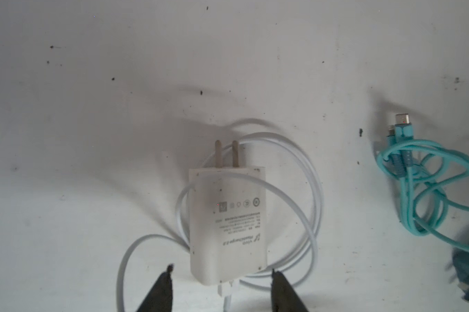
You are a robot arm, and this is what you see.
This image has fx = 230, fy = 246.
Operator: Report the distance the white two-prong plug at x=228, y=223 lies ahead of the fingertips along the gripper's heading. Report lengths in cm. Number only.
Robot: 3.8
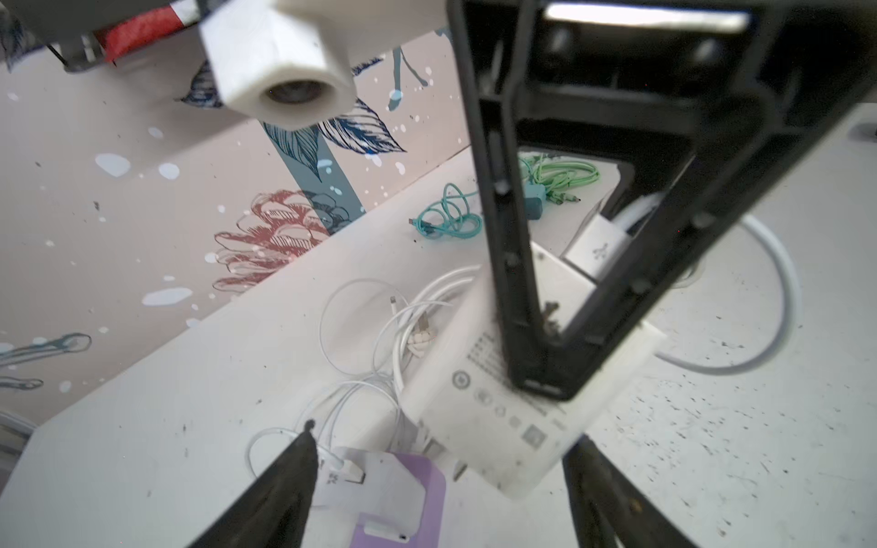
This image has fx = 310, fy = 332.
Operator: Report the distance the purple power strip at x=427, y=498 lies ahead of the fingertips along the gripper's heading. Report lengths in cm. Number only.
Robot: 6.0
